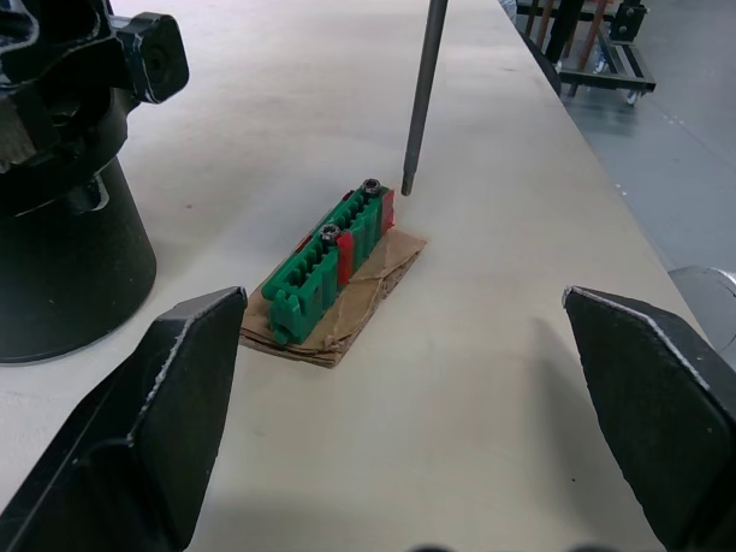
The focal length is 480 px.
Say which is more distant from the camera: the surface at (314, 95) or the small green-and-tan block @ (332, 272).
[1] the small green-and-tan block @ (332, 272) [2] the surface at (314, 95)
[2] the surface at (314, 95)
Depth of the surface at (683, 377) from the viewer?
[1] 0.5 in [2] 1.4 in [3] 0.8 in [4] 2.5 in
[4] 2.5 in
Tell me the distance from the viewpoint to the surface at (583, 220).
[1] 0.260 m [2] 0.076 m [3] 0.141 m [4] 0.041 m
[3] 0.141 m
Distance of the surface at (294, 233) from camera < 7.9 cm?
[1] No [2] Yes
[1] No
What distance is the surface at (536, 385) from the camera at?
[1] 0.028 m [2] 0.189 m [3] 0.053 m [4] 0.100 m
[4] 0.100 m
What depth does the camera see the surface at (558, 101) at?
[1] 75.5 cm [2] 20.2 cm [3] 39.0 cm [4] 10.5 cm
[2] 20.2 cm
